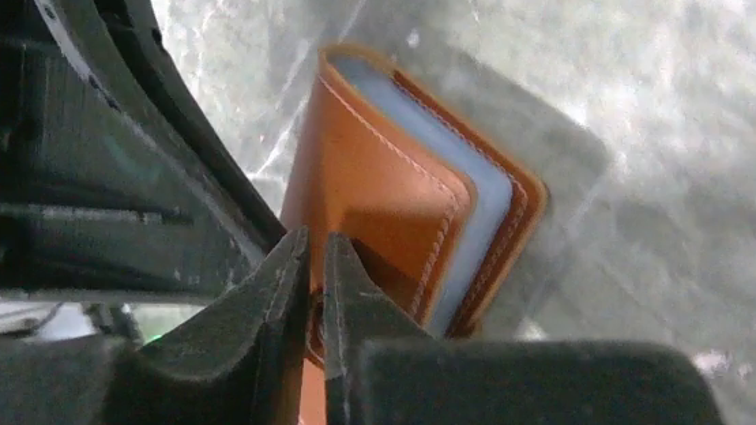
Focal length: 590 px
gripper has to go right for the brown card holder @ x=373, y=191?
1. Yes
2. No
1
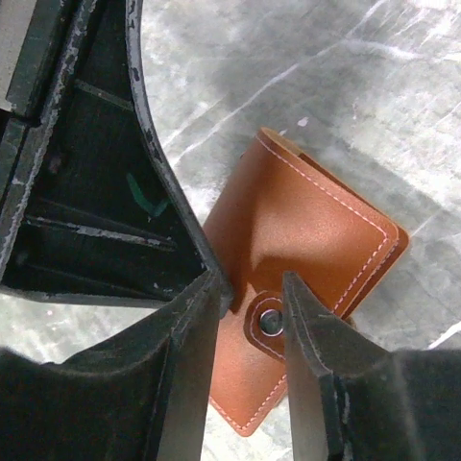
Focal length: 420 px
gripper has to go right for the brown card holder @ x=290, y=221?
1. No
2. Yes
2
